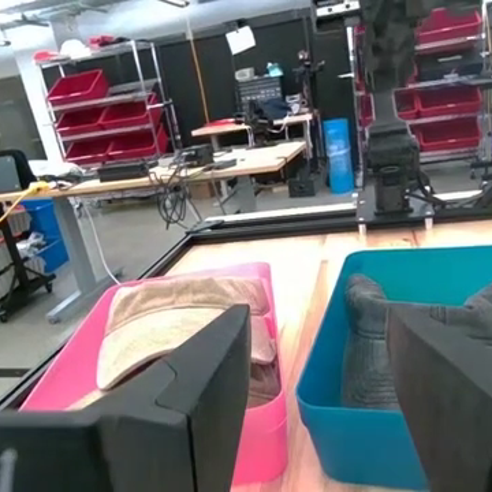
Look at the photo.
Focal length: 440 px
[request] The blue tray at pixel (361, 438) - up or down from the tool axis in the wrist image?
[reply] Down.
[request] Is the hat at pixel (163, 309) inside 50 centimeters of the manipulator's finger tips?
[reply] Yes.
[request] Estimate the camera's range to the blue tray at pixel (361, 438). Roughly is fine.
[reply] 27 centimeters.
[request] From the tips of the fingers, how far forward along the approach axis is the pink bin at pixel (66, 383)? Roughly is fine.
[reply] 22 centimeters.
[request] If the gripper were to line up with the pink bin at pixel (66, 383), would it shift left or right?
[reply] Left.
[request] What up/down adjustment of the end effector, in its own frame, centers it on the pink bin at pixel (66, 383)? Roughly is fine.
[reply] Down by 18 centimeters.
